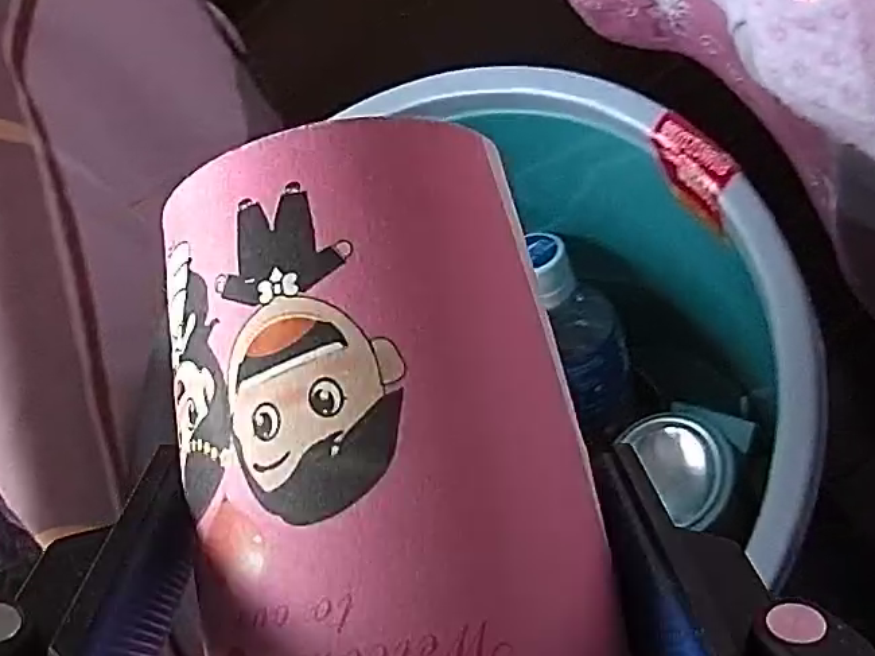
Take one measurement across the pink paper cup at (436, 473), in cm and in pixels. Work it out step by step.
Actual span ≈ 4.8 cm
Endpoints: (199, 523), (582, 443)
Apparent span = sqrt((582 - 199)^2 + (523 - 443)^2) = 391 px
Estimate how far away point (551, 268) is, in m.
0.34
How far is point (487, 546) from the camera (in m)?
0.09
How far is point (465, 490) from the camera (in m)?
0.09
